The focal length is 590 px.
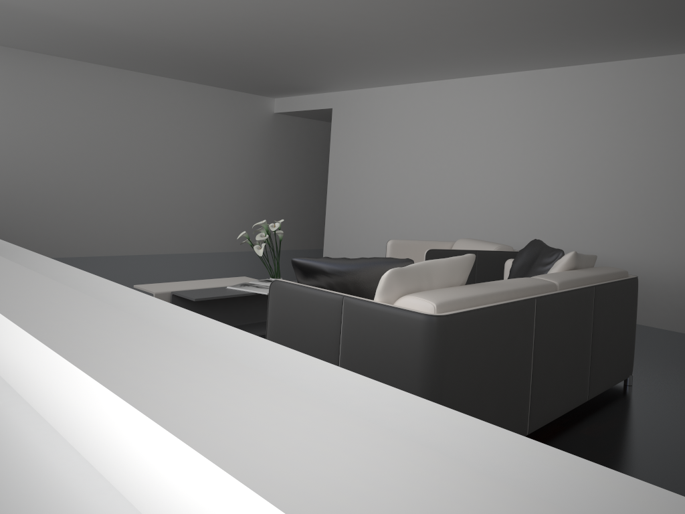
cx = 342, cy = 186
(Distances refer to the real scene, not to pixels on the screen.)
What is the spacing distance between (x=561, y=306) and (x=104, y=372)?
2.68 metres

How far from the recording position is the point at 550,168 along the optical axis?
6.19m

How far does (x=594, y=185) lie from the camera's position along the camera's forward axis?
19.2 ft

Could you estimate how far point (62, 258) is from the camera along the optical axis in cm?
735

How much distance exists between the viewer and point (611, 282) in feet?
10.8

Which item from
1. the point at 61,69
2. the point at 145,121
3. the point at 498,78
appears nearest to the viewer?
the point at 498,78

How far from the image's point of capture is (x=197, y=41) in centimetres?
605

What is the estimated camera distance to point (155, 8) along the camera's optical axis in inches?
195

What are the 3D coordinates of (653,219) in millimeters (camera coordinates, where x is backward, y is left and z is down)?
(-5442, -2871, 304)

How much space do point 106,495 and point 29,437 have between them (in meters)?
0.12

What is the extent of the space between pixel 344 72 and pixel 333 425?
696 centimetres

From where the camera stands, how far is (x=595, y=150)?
5.85m

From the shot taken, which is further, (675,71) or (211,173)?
(211,173)

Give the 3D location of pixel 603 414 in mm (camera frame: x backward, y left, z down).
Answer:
(-3056, -1352, 1184)

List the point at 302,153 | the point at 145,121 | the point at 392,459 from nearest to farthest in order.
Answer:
the point at 392,459 → the point at 145,121 → the point at 302,153

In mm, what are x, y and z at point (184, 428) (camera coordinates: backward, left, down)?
(-354, 95, 145)

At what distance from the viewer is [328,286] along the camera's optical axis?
2.49 m

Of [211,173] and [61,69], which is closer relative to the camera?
[61,69]

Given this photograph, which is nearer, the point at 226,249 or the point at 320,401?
the point at 320,401

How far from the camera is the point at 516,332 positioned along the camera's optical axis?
2468mm

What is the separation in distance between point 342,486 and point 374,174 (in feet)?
25.3

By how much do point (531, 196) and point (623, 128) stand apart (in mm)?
1155

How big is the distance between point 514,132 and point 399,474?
6.51 metres
